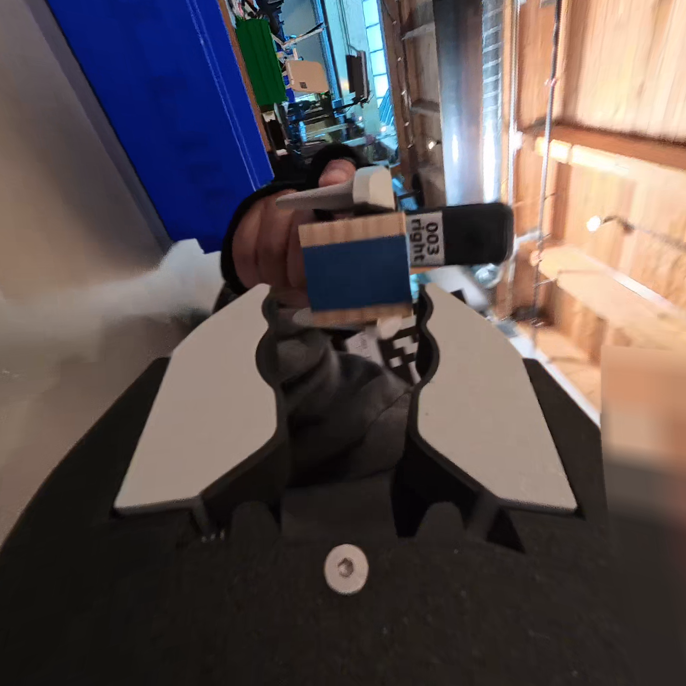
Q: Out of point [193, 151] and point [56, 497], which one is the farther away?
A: Point [193, 151]
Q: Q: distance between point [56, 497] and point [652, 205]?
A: About 3.96m
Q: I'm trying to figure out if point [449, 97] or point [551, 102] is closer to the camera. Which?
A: Point [551, 102]
